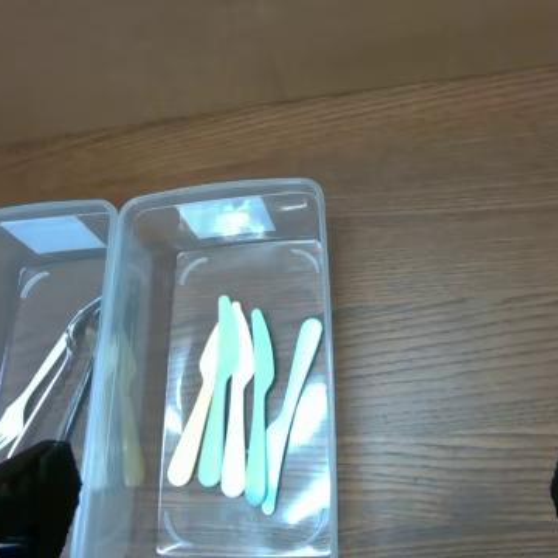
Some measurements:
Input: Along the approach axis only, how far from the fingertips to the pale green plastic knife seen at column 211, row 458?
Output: Around 26.9 centimetres forward.
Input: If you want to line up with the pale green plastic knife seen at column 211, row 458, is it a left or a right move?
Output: Left, as far as I can tell.
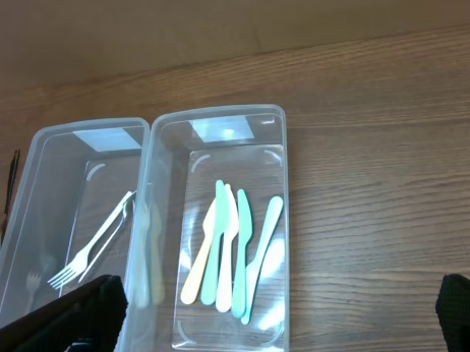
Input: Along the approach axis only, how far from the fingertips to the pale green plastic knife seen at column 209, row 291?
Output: Around 26.5 centimetres forward.
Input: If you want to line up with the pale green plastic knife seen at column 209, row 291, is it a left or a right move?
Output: Left, as far as I can tell.
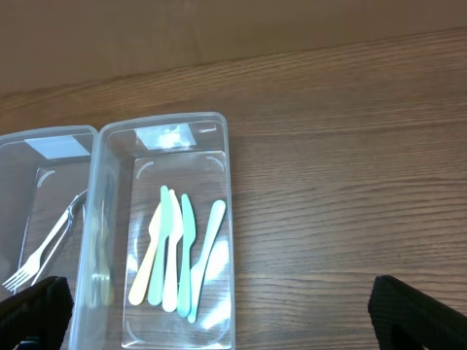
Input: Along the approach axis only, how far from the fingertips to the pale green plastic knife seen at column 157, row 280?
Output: Around 27.6 centimetres forward.
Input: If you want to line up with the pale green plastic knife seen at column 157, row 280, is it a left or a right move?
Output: Left, as far as I can tell.
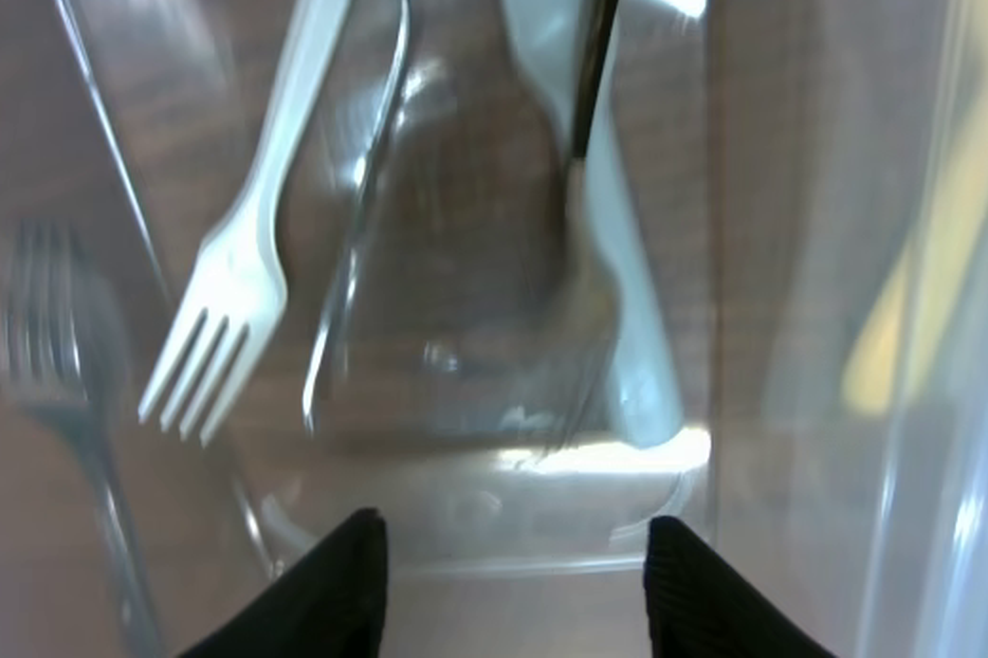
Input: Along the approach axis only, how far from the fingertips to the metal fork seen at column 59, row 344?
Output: Around 10.0 centimetres forward.
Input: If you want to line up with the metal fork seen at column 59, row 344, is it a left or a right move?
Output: Left, as far as I can tell.
